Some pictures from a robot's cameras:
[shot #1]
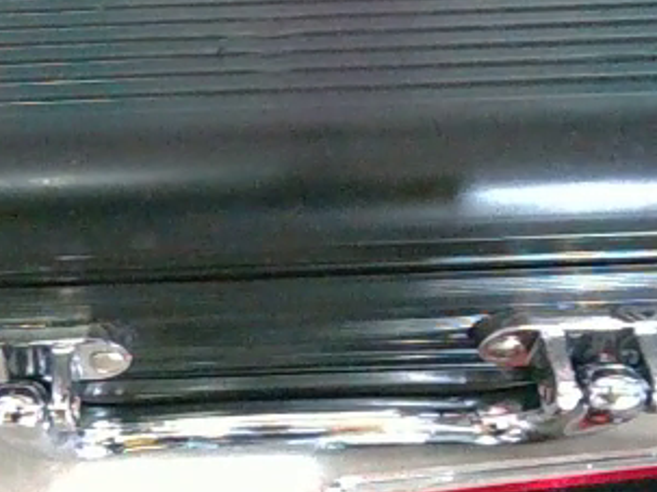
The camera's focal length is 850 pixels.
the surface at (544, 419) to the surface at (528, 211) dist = 4.5 centimeters.
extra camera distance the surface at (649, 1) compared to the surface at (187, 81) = 2.2 centimeters.
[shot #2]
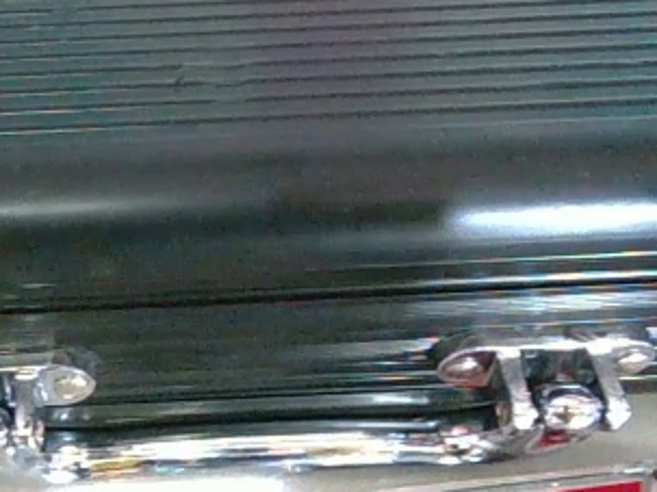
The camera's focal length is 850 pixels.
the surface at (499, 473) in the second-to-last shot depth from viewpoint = 16.1 centimeters.
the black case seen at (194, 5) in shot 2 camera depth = 15.4 centimeters.
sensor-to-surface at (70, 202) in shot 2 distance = 11.9 centimeters.
